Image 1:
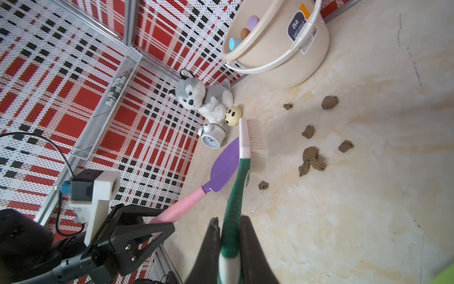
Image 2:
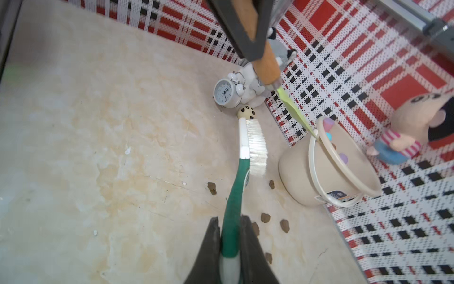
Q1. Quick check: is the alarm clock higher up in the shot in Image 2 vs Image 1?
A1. yes

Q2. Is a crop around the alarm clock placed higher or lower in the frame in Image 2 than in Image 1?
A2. higher

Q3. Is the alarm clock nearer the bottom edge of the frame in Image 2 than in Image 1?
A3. no

